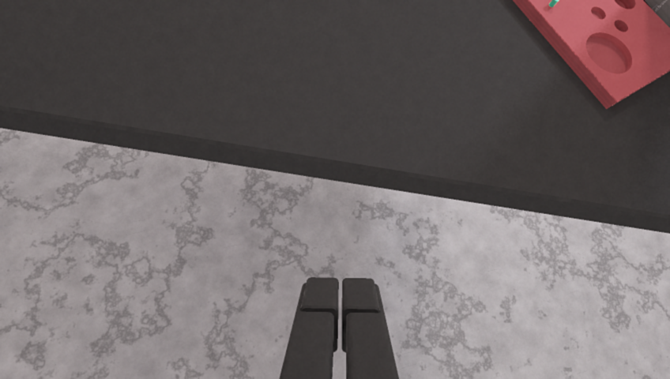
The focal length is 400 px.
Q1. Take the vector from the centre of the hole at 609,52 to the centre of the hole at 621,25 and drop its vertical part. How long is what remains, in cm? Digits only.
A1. 3

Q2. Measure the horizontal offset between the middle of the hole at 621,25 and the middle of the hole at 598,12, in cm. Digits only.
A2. 2

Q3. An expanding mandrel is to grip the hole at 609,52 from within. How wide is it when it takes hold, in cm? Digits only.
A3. 4

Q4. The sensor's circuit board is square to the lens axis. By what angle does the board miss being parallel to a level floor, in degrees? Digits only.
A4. 23

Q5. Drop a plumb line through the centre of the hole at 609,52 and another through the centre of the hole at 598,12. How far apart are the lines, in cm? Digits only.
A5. 4

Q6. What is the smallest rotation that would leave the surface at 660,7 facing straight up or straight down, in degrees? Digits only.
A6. 90

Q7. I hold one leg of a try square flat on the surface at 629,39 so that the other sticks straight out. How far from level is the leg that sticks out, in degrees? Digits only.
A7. 90

